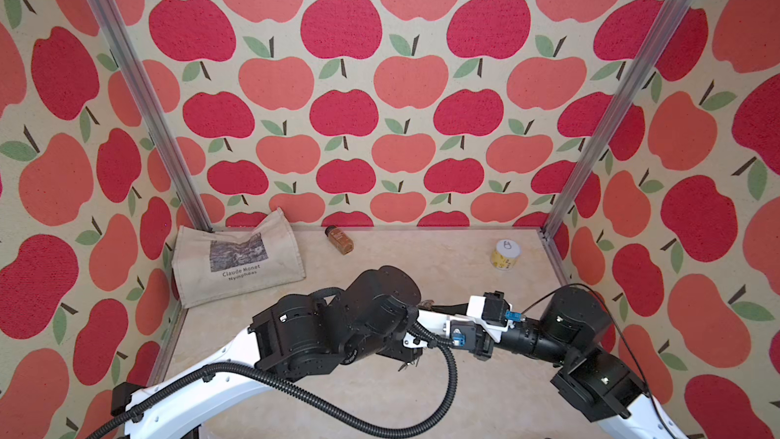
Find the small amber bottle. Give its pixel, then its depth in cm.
(338, 238), 116.0 cm
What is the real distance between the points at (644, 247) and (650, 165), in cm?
19.0
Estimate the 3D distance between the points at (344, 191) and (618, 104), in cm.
76.9
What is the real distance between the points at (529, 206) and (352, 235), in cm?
60.1
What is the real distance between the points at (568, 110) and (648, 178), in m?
0.26
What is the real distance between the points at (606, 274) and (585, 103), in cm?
46.0
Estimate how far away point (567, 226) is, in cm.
118.3
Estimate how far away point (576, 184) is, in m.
1.11
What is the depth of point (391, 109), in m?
0.98
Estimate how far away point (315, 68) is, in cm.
89.7
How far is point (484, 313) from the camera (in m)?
0.47
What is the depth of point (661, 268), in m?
0.80
